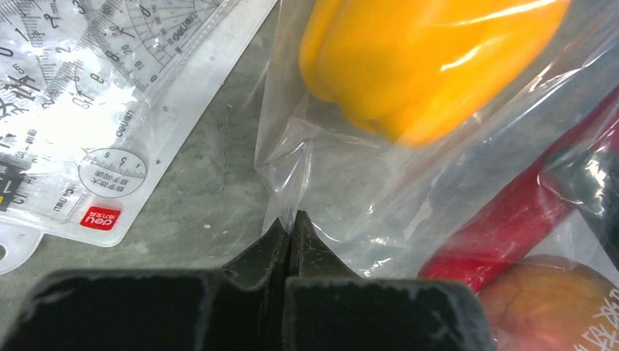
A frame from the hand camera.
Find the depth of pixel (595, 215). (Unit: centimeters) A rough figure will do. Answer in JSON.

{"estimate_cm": 13}

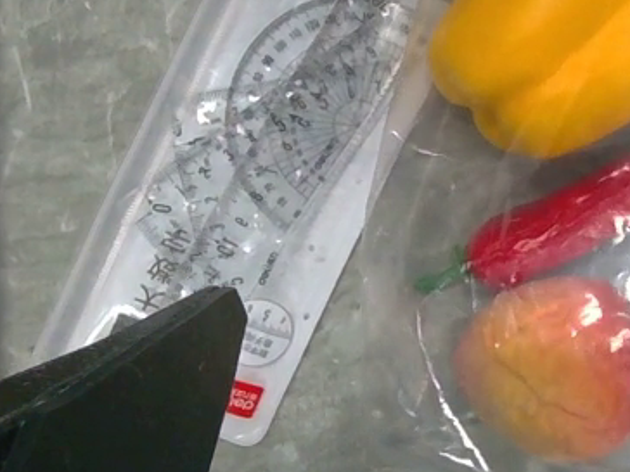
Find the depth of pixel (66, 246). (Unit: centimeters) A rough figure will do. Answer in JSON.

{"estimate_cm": 27}

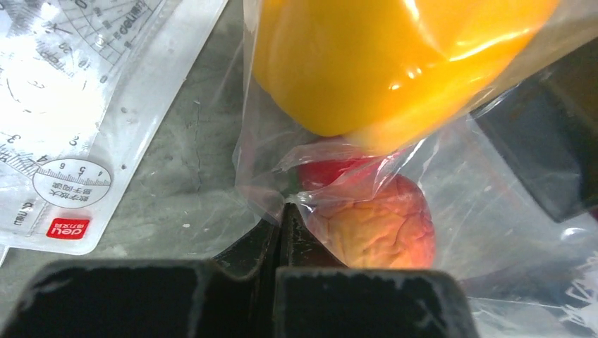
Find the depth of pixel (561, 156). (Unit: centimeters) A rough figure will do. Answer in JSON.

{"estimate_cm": 11}

